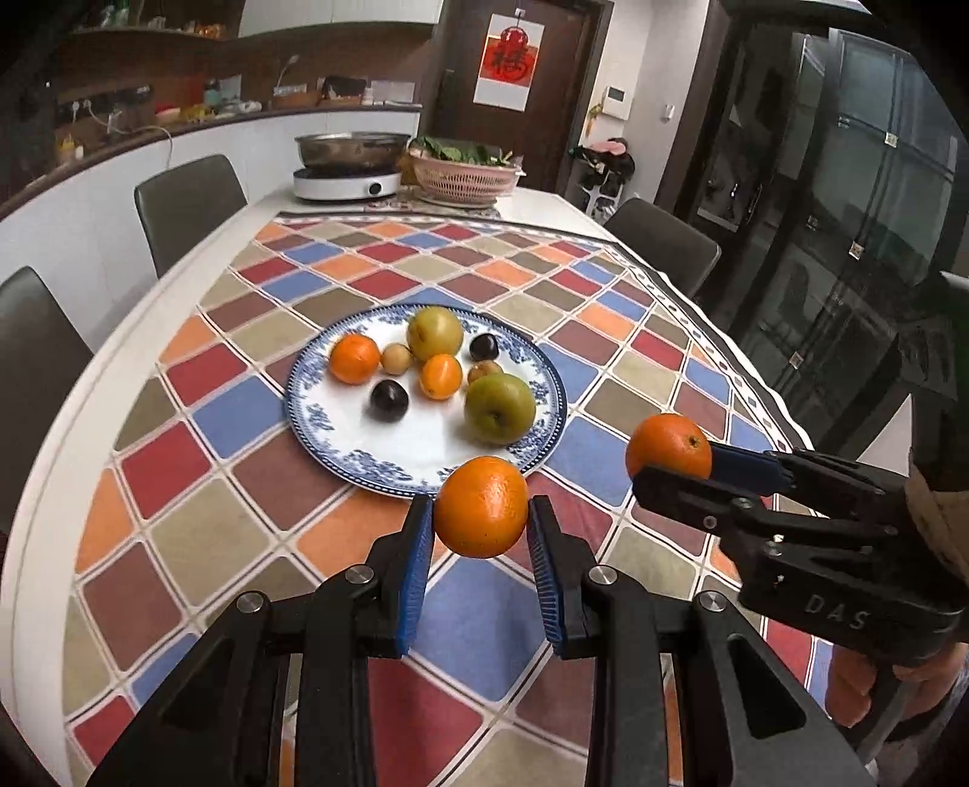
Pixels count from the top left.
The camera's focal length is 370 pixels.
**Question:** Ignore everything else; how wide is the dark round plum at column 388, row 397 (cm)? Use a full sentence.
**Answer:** A gripper closing on the dark round plum at column 388, row 397 needs an opening of about 2.8 cm.

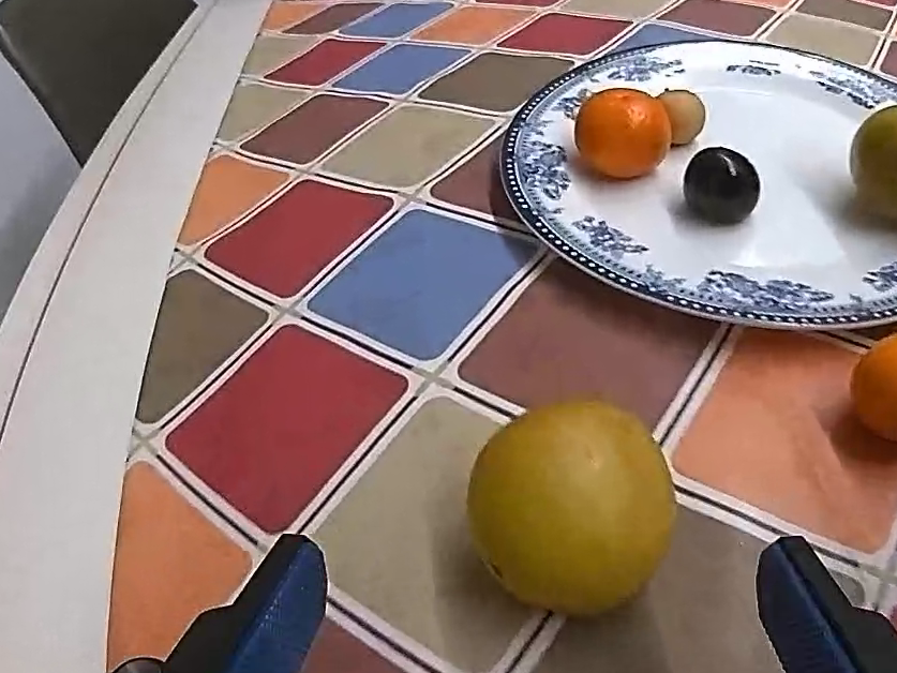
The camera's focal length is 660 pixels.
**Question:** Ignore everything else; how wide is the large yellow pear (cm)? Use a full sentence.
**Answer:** A gripper closing on the large yellow pear needs an opening of about 4.6 cm.

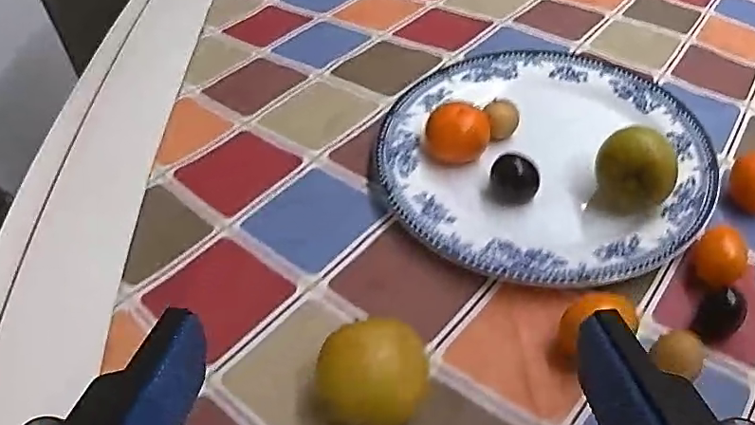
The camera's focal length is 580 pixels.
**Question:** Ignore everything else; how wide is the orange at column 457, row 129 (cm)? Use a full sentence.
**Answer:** A gripper closing on the orange at column 457, row 129 needs an opening of about 4.1 cm.

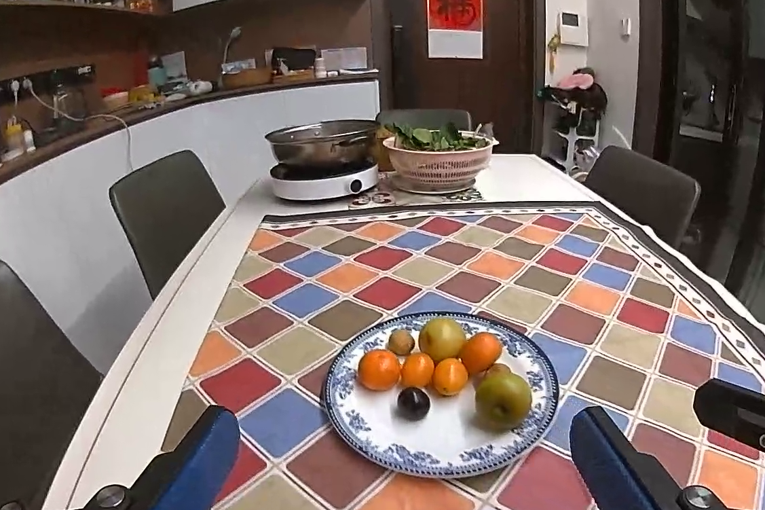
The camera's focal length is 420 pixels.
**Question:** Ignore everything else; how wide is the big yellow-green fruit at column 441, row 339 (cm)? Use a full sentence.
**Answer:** A gripper closing on the big yellow-green fruit at column 441, row 339 needs an opening of about 4.2 cm.

